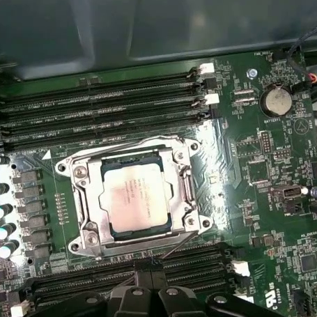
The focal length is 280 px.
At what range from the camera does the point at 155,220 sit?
18.8 centimetres

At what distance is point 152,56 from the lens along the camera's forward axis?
0.190 meters

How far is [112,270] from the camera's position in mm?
188

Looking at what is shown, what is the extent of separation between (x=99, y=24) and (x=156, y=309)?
13.2 centimetres

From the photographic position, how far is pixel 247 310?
4.01 inches

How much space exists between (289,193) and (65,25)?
177 mm

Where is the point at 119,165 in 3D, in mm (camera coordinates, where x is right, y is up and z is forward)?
(-27, -5, 188)

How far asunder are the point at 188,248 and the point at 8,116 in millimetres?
155

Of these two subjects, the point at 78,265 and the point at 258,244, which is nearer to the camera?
the point at 78,265

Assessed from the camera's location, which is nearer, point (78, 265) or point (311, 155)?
point (78, 265)

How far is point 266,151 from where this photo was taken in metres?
0.212

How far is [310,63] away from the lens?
9.37 inches

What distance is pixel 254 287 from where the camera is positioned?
0.683 ft

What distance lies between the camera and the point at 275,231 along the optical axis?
0.212 m

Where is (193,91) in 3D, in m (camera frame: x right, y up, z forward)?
(0.024, 0.046, 0.196)

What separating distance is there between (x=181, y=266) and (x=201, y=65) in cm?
13.8

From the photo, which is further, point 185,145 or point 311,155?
point 311,155
